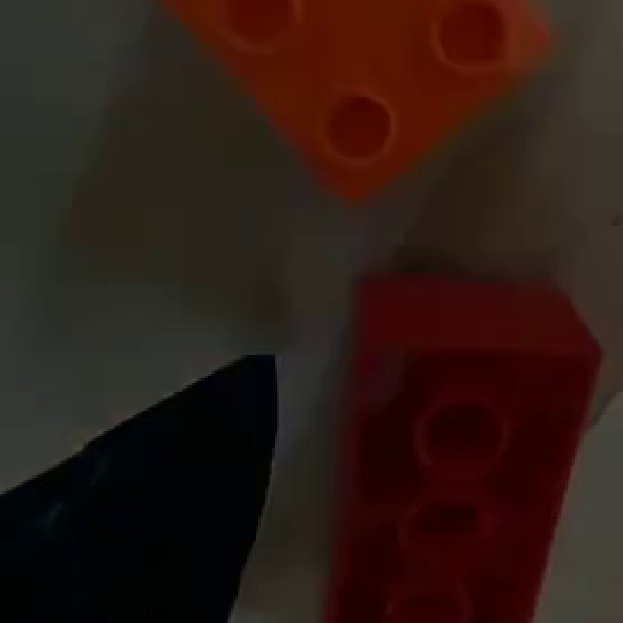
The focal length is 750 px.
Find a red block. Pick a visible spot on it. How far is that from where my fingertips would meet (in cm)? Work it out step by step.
Where the fingertips would meet: pixel (482, 386), depth ~ 10.9 cm
Red block: pixel (478, 349), depth ~ 9.3 cm
Forward = object depth - fingertip depth = 9.3 - 10.9 = -1.6 cm
Right of the fingertips ~ -0.2 cm
Down from the fingertips ~ -0.7 cm
Straight-line distance = sqrt(forward**2 + right**2 + down**2) = sqrt((-1.6)**2 + (-0.2)**2 + (-0.7)**2) = 1.8 cm
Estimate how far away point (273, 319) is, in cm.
11.5
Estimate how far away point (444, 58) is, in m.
0.08
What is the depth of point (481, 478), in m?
0.10
